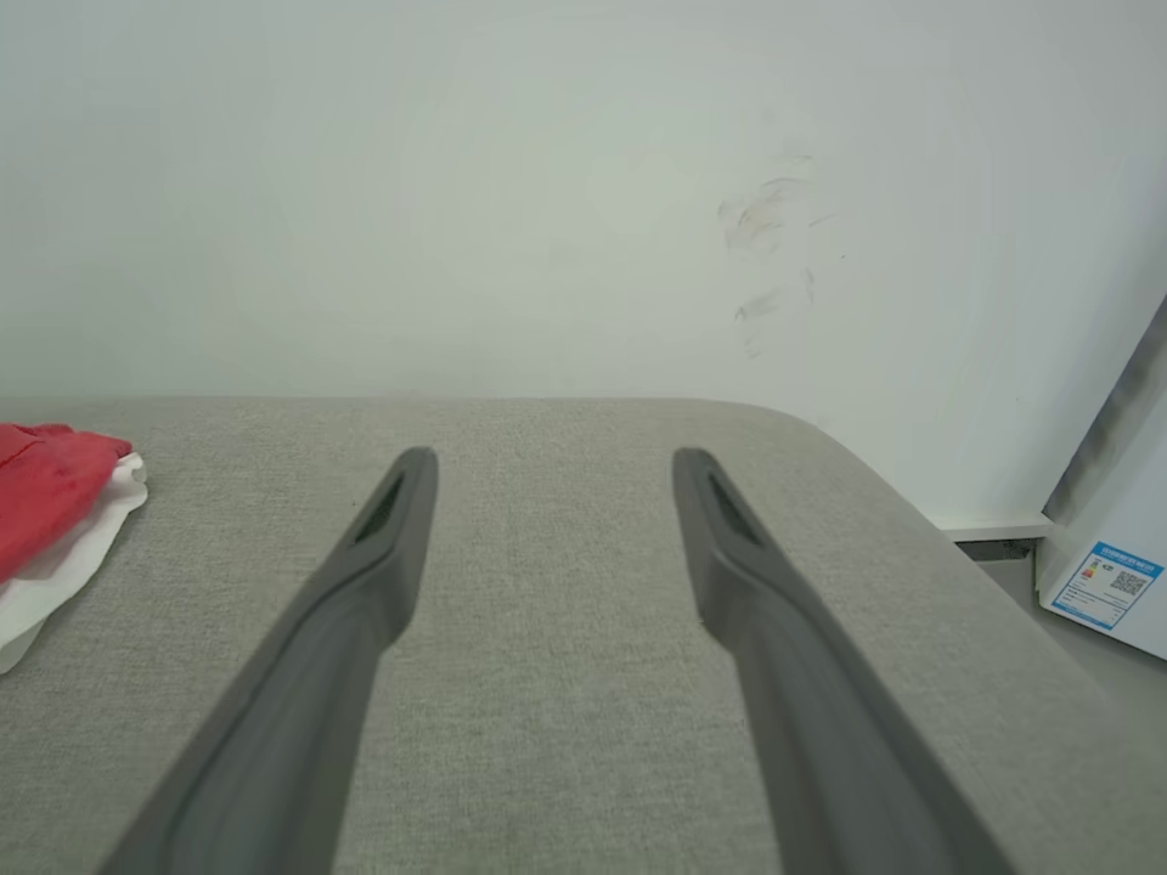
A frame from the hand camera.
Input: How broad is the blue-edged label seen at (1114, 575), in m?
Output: 0.078
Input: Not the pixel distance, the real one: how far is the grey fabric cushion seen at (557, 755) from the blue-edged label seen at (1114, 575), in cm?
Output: 84.7
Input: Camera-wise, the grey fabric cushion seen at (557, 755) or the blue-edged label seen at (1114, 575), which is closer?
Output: grey fabric cushion
